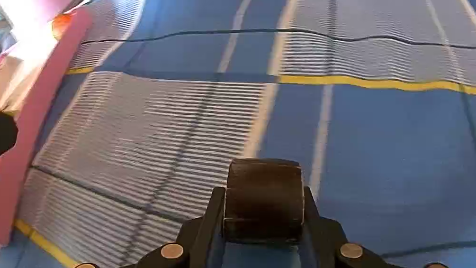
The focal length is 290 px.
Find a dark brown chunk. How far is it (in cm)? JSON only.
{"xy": [264, 199], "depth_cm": 9.6}
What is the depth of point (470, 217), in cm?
10.4
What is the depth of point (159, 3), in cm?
28.8
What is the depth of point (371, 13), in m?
0.220
